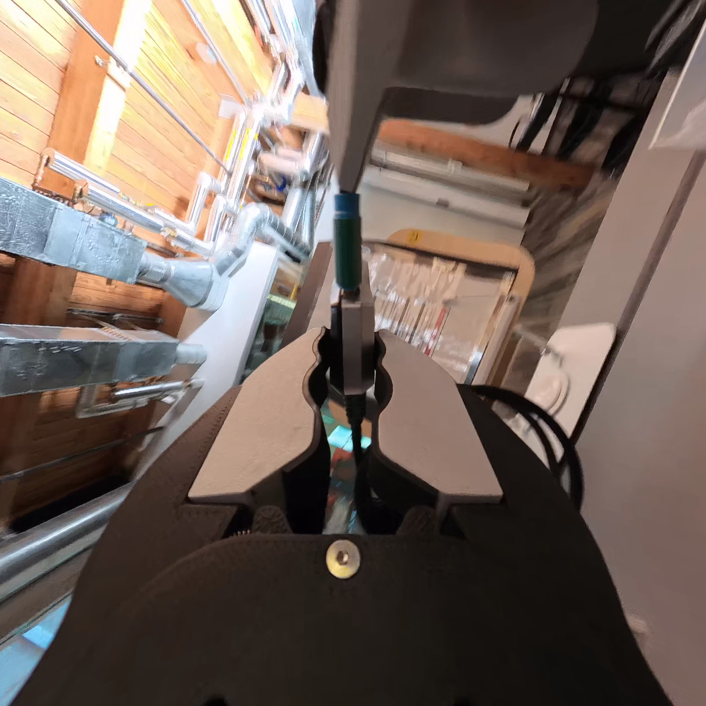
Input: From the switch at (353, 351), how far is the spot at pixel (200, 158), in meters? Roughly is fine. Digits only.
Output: 3.7
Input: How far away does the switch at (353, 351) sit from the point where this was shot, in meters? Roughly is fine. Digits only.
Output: 0.1
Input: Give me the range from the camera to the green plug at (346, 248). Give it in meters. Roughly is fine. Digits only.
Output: 0.1
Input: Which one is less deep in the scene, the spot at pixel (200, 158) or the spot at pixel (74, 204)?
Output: spot at pixel (74, 204)
